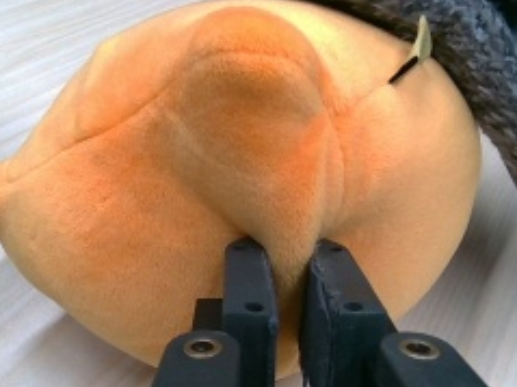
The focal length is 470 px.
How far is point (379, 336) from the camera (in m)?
0.076
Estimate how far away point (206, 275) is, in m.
0.106
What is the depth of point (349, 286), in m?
0.084
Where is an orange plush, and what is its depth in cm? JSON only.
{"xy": [230, 128], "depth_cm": 9.1}
